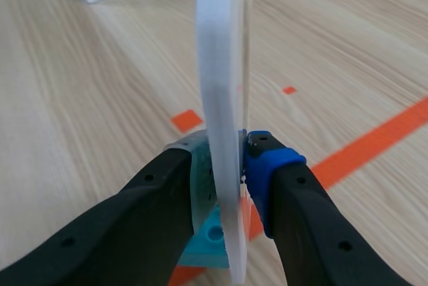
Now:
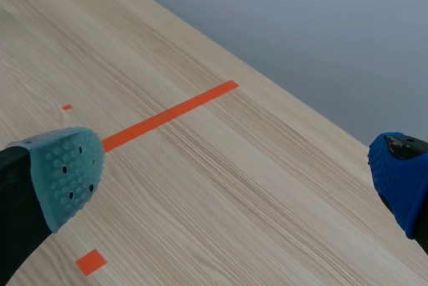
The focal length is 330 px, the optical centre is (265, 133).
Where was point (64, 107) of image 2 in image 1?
[285, 90]
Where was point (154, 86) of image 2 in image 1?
[399, 58]
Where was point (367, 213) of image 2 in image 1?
out of view
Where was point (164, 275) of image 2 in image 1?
out of view
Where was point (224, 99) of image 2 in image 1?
out of view
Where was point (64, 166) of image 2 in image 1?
on the gripper
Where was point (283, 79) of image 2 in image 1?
out of view
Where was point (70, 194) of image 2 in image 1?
on the gripper
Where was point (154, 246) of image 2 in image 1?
out of view
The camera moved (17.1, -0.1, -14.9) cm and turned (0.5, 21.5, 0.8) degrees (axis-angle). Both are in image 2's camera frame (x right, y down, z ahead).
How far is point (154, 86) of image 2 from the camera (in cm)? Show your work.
Same point in image 1: (399, 58)
Lens distortion: small
Corrected for the turn = (399, 58) rotated by (-0.5, -21.5, -0.8) degrees = (267, 66)
Disparity in x = 267 - 154 = 113 px
Pixels from centre = 267 - 265 = 2 px
Depth = (focal length · move right - pixels from centre · move ahead) / disparity = (330 · 17.1 - 2 · (-14.9)) / 113 = (5643 - (-29.8)) / 113 = 5672.8 / 113 = 50.2 cm
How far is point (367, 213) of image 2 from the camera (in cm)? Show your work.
Same point in image 1: out of view, so can't triangulate
Depth by eye ≈ 43.0 cm
